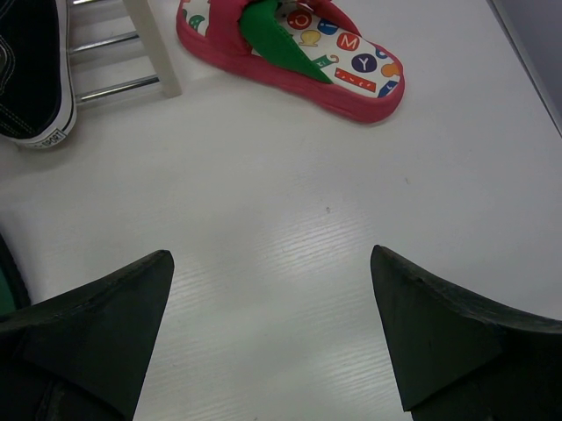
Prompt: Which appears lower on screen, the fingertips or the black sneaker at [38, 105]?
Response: The fingertips are lower in the frame.

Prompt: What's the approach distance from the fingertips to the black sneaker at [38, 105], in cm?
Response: Something like 17.2 centimeters.

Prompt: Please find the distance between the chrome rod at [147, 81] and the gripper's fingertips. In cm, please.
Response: 30.5 centimeters from the fingertips.

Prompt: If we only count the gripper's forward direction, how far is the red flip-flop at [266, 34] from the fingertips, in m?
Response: Approximately 0.244 meters.

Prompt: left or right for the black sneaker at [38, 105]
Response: Confirmed: left.

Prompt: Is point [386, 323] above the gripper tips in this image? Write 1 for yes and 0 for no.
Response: 0.

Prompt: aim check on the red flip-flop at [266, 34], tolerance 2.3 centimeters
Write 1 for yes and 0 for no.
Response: 1

